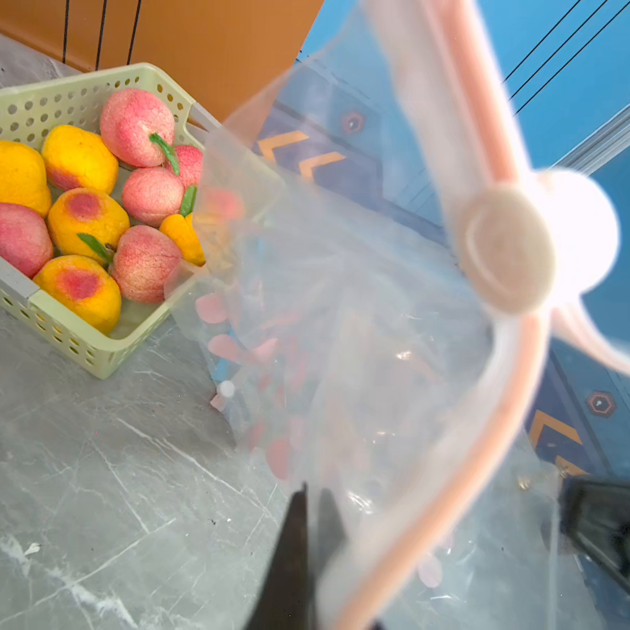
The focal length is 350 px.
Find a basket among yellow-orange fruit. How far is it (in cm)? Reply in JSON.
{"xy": [1, 171], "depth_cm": 27.8}
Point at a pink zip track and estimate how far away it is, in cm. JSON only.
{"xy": [514, 381], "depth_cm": 4.9}
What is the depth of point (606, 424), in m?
0.62
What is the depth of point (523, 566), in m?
0.48
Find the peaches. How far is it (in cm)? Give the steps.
Position in the image: (136, 126)
Edges: (121, 160), (152, 94)
Span in pixels = √((152 − 121)² + (160 − 94)²) = 73 px
Real span ≈ 6.6 cm
Depth = focal length × real span ÷ span in pixels = 350 × 6.6 ÷ 73 = 31.6 cm
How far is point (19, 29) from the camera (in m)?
0.44
